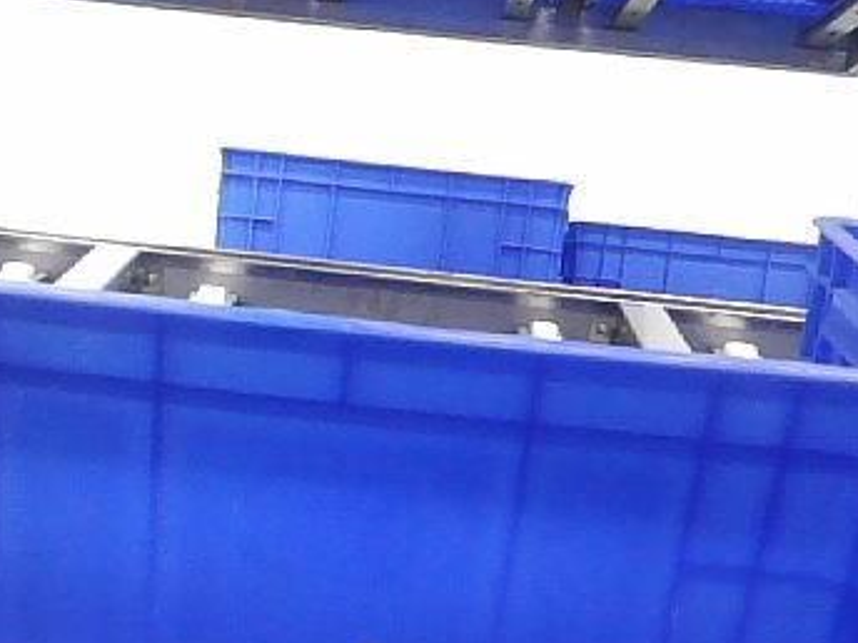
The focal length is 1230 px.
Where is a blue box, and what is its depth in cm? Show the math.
Location: (283, 203)
Edge pixels: (221, 197), (565, 233)
Size in the image = sqrt((565 - 221)^2 + (233 - 197)^2) = 346 px
Actual size ≈ 42.4 cm
Depth = focal length * actual size / size in the image = 1230 * 42.4 / 346 = 150.7 cm
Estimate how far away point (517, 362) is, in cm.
44.5
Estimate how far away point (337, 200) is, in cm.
150.3
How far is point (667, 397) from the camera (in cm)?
44.7
